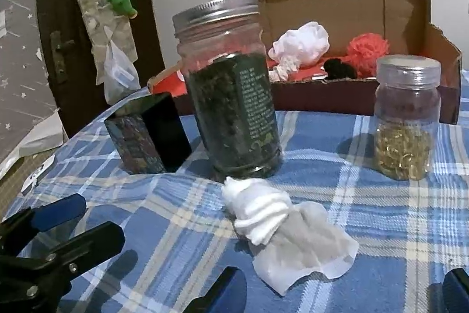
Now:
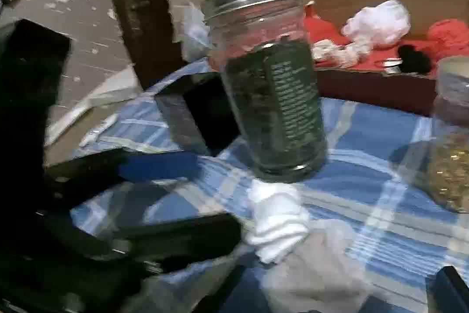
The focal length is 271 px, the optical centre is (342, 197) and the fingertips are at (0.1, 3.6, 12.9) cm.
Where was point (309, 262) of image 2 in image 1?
[297, 236]
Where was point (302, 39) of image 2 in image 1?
[259, 50]
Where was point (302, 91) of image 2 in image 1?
[263, 95]
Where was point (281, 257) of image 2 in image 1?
[269, 237]
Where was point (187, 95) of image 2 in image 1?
[144, 114]
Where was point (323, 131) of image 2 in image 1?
[278, 133]
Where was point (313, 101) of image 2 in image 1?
[270, 105]
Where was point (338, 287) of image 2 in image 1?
[329, 249]
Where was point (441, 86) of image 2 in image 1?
[381, 76]
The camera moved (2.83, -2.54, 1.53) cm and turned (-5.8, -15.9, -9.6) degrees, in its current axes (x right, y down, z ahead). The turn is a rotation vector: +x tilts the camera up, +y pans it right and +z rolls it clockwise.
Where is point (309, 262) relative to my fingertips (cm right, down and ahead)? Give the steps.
Same point in image 1: (297, 236)
Lens distortion: small
With the camera's turn undone = (297, 236) rotated by (5.8, 15.9, 9.6) degrees = (369, 206)
Disparity in x = 369 - 309 = 60 px
Pixels from centre = 369 - 342 = 27 px
Depth = (focal length * move right - pixels from centre * move ahead) / disparity = (271 * 2.83 - 27 * 1.53) / 60 = (766.93 - 41.31) / 60 = 725.62 / 60 = 12.1 cm
Right of the camera = (x - centre x) * depth / focal length = (309 - 342) * 12.1 / 271 = -1.5 cm
Down from the camera = (y - centre y) * depth / focal length = (262 - 197) * 12.1 / 271 = 2.9 cm
Offset = (right, down, depth) - fingertips = (-1.5, 2.9, 12.1) - (0.1, 3.6, 12.9) = (-1.6, -0.7, -0.8) cm
Would the fingertips close on that exact spot? yes
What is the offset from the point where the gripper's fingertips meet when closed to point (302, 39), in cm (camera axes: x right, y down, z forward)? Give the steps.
Same point in image 1: (259, 50)
Lens distortion: large, but it mostly cancels out here
With the camera's turn undone = (259, 50) rotated by (5.8, 15.9, 9.6) degrees = (362, 12)
Disparity in x = 362 - 302 = 60 px
Pixels from centre = 362 - 342 = 20 px
Depth = (focal length * move right - pixels from centre * move ahead) / disparity = (271 * 2.83 - 20 * 1.53) / 60 = (766.93 - 30.6) / 60 = 736.33 / 60 = 12.3 cm
Right of the camera: about -2.1 cm
Down from the camera: about -8.2 cm
Offset = (right, down, depth) - fingertips = (-2.1, -8.2, 12.3) - (0.1, 3.6, 12.9) = (-2.2, -11.8, -0.6) cm
Would the fingertips close on that exact spot? no
